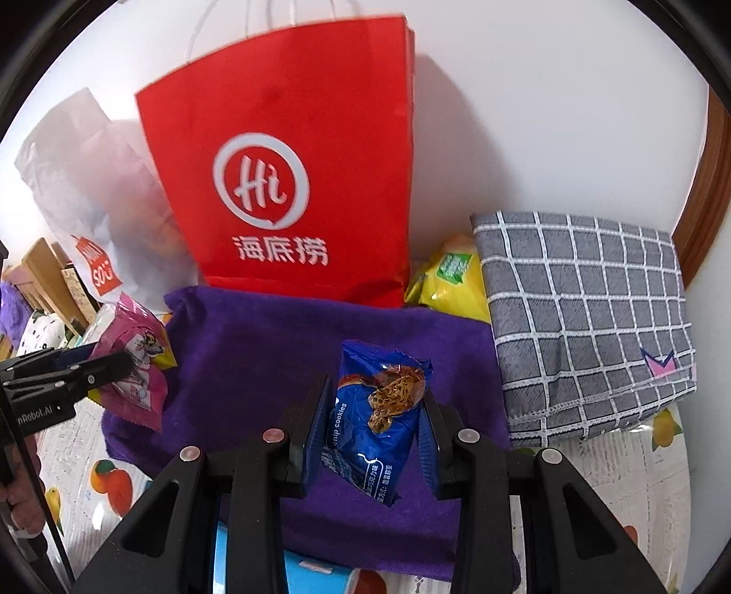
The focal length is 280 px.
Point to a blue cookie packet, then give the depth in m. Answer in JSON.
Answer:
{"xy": [379, 411], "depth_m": 0.092}

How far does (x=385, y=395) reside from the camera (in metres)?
0.10

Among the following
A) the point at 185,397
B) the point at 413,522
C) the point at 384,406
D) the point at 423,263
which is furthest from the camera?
the point at 423,263

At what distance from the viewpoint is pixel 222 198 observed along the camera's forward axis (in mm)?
199

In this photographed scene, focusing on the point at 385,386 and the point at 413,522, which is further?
the point at 413,522

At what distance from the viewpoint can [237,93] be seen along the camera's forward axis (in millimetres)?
132

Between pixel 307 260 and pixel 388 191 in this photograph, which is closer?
pixel 388 191

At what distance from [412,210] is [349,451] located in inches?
11.10

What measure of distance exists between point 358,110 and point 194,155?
0.14 metres

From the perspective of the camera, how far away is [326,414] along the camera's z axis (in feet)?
0.32

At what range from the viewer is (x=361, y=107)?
14.1 cm

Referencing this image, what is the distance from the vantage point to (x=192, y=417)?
8.41 inches

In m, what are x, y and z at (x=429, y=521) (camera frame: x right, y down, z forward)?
(0.041, 0.151, 0.158)

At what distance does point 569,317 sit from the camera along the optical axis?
0.22 m

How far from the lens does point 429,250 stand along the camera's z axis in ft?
1.13

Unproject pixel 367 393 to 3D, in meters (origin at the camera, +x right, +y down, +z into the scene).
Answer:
(-0.002, 0.029, 0.098)

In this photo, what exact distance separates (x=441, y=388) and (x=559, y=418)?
0.11 m

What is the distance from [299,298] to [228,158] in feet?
0.49
